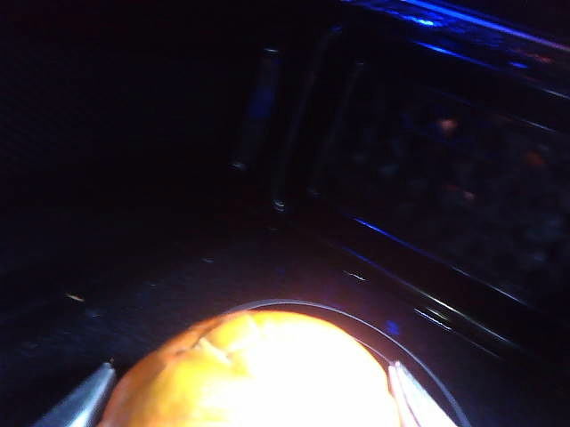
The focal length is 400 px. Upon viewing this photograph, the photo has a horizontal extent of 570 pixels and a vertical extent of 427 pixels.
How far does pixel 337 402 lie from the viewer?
84mm

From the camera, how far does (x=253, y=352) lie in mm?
90

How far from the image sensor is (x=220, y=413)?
3.05 inches

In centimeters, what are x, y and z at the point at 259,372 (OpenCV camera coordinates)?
(-0.6, 3.4, 8.6)

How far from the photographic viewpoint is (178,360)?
0.290ft

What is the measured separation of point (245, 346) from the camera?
0.299 ft

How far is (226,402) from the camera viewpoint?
0.261 feet

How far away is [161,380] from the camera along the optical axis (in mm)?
84

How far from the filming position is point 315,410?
8.1cm

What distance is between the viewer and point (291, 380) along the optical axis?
0.09 metres
